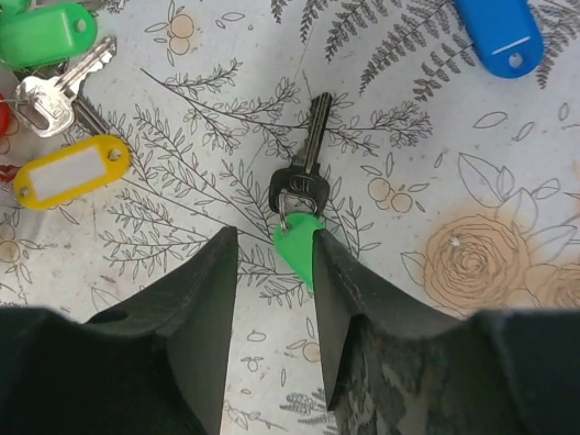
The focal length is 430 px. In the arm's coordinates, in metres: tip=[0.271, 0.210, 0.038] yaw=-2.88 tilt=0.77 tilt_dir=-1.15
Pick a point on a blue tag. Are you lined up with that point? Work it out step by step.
Blue tag: at (490, 1)
Spot straight below the gripper: (286, 221)
Offset right in the image: about 0.075 m
Offset up in the image: about 0.084 m
Image right, in the arm's axes = (cos(yaw), sin(yaw)) = (cos(-2.88), sin(-2.88)) = (-0.966, -0.259)
Image up, in the arm's axes = (-sin(yaw), cos(yaw)) = (0.259, -0.966)
Move = offset right * image right + offset up * image up = 0.075 * (-0.966, -0.259) + 0.084 * (0.259, -0.966) = (-0.051, -0.101) m
Target = tip + move = (0.271, 0.210) + (-0.051, -0.101) = (0.220, 0.109) m
Distance to move = sqrt((-0.051)^2 + (-0.101)^2) = 0.113 m
Lined up (within 0.02 m)? 0.113 >= 0.02, so no
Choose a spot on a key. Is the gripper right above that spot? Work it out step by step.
Key: at (300, 180)
Spot straight below the gripper: (286, 221)
Offset right in the image: about 0.006 m
Offset up in the image: about 0.017 m
Image right, in the arm's axes = (cos(yaw), sin(yaw)) = (cos(-2.88), sin(-2.88)) = (-0.966, -0.259)
Image up, in the arm's axes = (-sin(yaw), cos(yaw)) = (0.259, -0.966)
Move = offset right * image right + offset up * image up = 0.006 * (-0.966, -0.259) + 0.017 * (0.259, -0.966) = (-0.001, -0.018) m
Target = tip + move = (0.271, 0.210) + (-0.001, -0.018) = (0.270, 0.192) m
Distance to move = sqrt((-0.001)^2 + (-0.018)^2) = 0.018 m
Lined up (within 0.02 m)? 0.018 < 0.02, so yes
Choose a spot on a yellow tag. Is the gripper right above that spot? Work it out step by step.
Yellow tag: at (86, 166)
Spot straight below the gripper: (286, 221)
Offset right in the image: about -0.083 m
Offset up in the image: about 0.023 m
Image right, in the arm's axes = (cos(yaw), sin(yaw)) = (cos(-2.88), sin(-2.88)) = (-0.966, -0.259)
Image up, in the arm's axes = (-sin(yaw), cos(yaw)) = (0.259, -0.966)
Move = offset right * image right + offset up * image up = -0.083 * (-0.966, -0.259) + 0.023 * (0.259, -0.966) = (0.086, -0.001) m
Target = tip + move = (0.271, 0.210) + (0.086, -0.001) = (0.357, 0.209) m
Distance to move = sqrt(0.086^2 + (-0.001)^2) = 0.086 m
Lined up (within 0.02 m)? 0.086 >= 0.02, so no
